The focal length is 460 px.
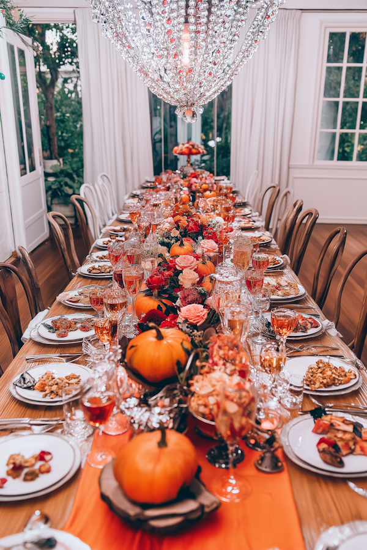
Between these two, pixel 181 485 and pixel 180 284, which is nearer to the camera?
pixel 181 485

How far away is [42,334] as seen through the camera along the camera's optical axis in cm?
161

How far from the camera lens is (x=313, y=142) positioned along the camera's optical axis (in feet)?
21.4

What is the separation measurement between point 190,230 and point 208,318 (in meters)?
0.91

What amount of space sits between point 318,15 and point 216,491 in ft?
21.5

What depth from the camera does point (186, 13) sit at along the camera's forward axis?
2.92m

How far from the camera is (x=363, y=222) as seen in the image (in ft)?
22.1

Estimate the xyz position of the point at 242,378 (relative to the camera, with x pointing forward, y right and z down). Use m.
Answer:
(0.94, 0.12, 0.21)

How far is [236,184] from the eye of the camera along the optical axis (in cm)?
673

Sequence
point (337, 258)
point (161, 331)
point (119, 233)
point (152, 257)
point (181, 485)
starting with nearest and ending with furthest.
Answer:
point (181, 485) < point (161, 331) < point (152, 257) < point (337, 258) < point (119, 233)

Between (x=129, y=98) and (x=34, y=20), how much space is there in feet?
4.84

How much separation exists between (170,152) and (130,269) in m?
5.70

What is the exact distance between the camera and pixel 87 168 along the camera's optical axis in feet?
21.4

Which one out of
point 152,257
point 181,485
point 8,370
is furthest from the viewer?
point 152,257

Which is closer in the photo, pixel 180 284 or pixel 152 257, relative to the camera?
pixel 180 284

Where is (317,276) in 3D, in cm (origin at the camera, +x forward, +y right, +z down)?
(272, 79, 1)

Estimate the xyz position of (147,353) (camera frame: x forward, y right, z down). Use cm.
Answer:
(104, -8, 18)

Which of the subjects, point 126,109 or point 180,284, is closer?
point 180,284

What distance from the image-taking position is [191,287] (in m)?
1.50

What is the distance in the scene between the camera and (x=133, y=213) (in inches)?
120

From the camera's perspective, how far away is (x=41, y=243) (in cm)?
584

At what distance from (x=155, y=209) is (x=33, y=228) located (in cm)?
305

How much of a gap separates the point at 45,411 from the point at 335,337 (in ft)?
3.27
